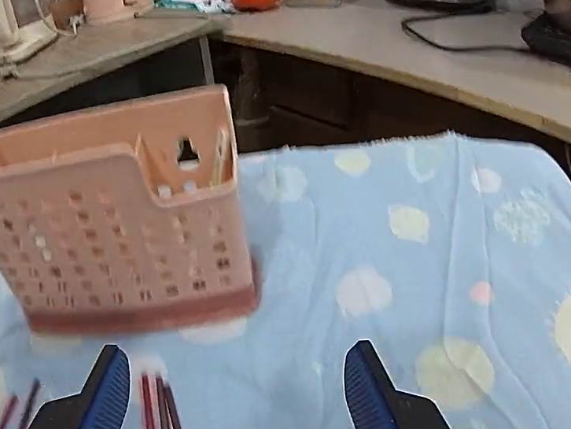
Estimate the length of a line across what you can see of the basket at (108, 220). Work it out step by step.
Physical size ≈ 15.8 cm
Edge pixels: (85, 110), (119, 331)
Size in the image = sqrt((119 - 85)^2 + (331 - 110)^2) = 224 px
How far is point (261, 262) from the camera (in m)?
0.381
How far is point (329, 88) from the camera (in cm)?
86.7
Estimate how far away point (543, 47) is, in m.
0.581
